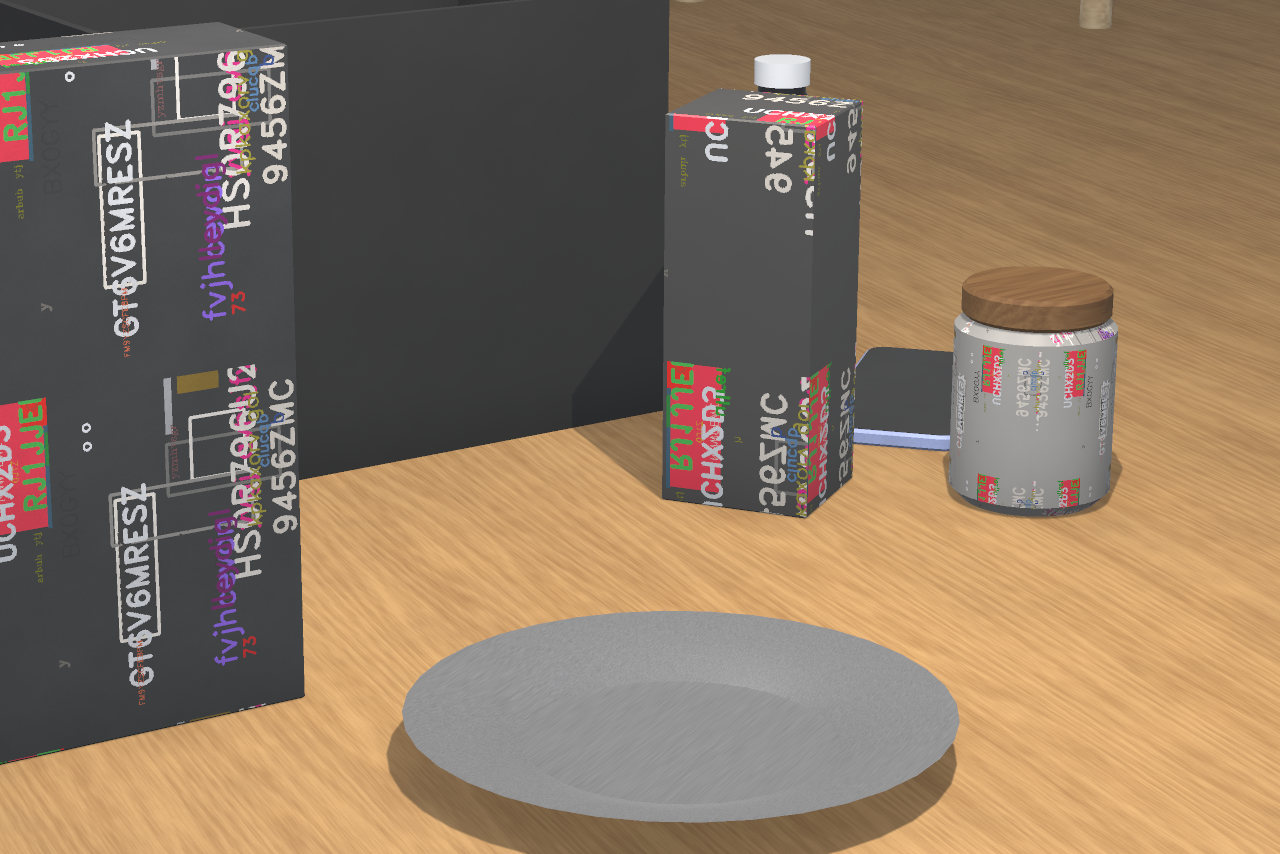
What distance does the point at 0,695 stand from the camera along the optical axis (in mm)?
1154

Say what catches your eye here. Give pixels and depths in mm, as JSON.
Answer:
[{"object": "box", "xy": [760, 299], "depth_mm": 1422}, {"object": "jar", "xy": [1033, 391], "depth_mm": 1425}]

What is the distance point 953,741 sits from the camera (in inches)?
45.11

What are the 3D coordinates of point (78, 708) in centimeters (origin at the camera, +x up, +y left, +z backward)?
(-10.6, 21.2, -117.4)

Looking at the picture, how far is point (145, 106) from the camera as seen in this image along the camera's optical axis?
1127mm

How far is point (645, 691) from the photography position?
4.023 ft

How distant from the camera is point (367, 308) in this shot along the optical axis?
1492 mm

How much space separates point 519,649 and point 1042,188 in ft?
3.18

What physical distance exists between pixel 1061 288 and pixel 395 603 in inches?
13.71

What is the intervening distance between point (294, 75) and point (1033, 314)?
1.174ft

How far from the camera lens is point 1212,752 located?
46.51 inches

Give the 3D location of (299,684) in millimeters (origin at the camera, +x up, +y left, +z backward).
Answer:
(-101, 134, -1225)

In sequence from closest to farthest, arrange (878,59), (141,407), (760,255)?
(141,407)
(760,255)
(878,59)

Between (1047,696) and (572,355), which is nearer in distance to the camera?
(1047,696)

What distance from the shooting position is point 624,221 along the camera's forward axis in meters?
1.57

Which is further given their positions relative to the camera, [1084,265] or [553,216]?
[1084,265]

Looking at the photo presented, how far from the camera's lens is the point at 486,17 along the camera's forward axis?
58.66 inches

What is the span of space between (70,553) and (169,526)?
1.59 inches
